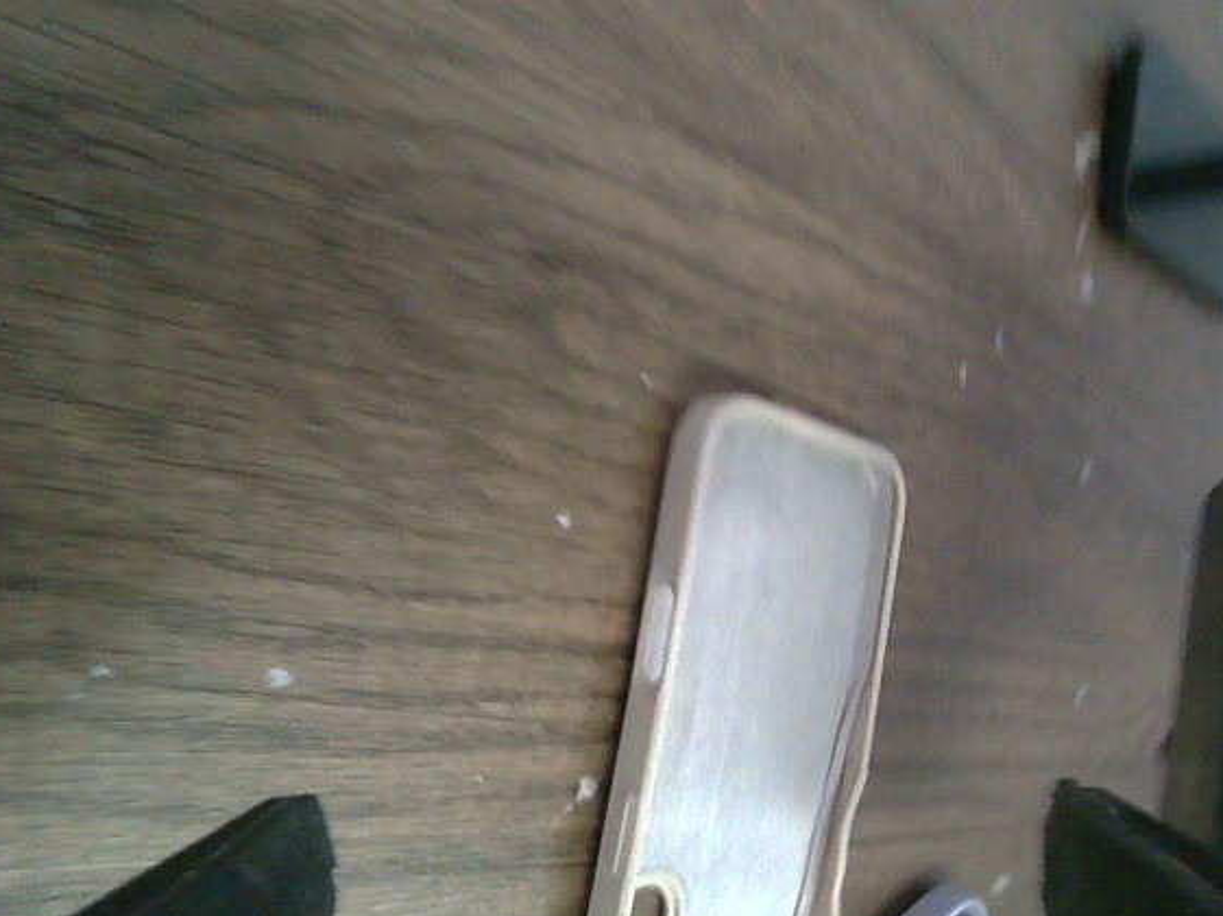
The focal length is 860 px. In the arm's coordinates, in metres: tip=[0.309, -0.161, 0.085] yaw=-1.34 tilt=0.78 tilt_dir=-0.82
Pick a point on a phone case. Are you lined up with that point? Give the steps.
Phone case: pixel (737, 786)
Where the gripper would land if lowered vertically: (408, 702)
Error right in the image ≈ 0.079 m
Error up in the image ≈ -0.035 m
Image right, in the arm's axes = (cos(yaw), sin(yaw)) = (cos(-1.34), sin(-1.34)) = (0.229, -0.973)
Image up, in the arm's axes = (-sin(yaw), cos(yaw)) = (0.973, 0.229)
Move = error right × image right + error up × image up = 0.079 × (0.229, -0.973) + (-0.035) × (0.973, 0.229) = (-0.016, -0.085) m
Target = tip + move = (0.309, -0.161) + (-0.016, -0.085) = (0.293, -0.246) m
Length of the move = √((-0.016)² + (-0.085)²) = 0.086 m
Lined up (within 0.02 m)? 0.086 ≥ 0.02, so no
